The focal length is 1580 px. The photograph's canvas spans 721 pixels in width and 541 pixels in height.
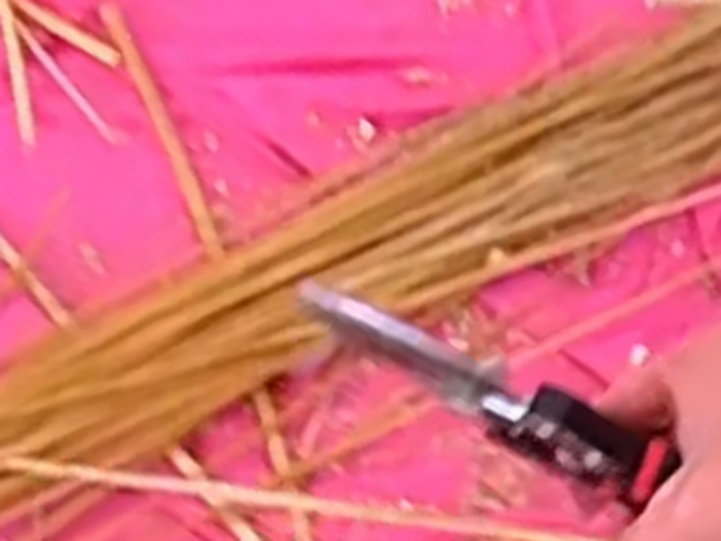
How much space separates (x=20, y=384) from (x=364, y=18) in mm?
265

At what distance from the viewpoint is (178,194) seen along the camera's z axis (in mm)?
808

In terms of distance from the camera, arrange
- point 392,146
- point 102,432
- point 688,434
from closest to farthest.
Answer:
point 688,434, point 102,432, point 392,146

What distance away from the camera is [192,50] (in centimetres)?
83.3

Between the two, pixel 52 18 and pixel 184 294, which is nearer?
pixel 184 294

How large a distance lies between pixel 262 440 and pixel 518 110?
20.6cm

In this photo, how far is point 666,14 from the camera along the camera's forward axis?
807 mm

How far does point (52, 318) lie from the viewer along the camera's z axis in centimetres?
77.6

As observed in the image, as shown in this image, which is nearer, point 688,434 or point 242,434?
point 688,434

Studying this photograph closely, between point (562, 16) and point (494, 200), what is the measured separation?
0.402ft

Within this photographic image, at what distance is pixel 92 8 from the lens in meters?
0.843

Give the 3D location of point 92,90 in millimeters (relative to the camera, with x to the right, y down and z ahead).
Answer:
(-138, -93, 828)

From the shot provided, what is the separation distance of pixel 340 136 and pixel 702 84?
0.182 metres

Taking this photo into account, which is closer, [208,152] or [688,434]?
[688,434]

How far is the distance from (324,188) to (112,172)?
0.109 meters

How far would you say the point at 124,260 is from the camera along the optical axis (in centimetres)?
79.1

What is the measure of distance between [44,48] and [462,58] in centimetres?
21.7

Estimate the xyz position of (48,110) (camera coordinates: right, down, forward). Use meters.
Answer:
(-0.159, -0.081, 0.815)

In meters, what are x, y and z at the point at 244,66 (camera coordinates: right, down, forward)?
(-0.059, -0.104, 0.818)

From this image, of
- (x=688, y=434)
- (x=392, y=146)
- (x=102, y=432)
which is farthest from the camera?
(x=392, y=146)

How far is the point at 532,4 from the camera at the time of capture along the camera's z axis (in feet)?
2.718

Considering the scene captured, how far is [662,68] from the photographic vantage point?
2.579 ft

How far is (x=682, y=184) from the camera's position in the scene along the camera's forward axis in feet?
2.489
